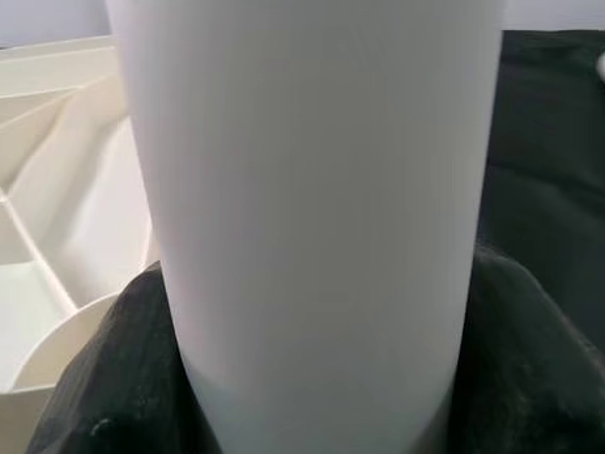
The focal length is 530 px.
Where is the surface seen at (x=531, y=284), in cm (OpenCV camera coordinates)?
(2.8, 0.7, 6.8)

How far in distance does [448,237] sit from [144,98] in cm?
3.4

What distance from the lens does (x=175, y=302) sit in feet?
0.199

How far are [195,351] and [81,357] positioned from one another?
1.4 cm

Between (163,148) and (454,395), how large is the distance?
46mm

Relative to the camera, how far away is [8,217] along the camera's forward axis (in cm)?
21.8

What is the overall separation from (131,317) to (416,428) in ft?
0.119

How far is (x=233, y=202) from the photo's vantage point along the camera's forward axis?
0.169 ft

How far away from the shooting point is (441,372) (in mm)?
62

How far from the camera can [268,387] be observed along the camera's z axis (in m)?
0.058

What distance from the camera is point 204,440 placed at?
66 mm

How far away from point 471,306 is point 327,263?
0.023 metres

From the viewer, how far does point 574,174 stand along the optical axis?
292mm

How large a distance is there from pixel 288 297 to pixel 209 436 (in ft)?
0.079

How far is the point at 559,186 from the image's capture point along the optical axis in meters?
0.283

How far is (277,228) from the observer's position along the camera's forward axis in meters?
0.052

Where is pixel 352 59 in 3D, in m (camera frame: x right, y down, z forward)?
(0.005, -0.016, 0.050)

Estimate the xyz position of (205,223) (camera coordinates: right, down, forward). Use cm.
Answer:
(-1.0, 0.0, 5.3)
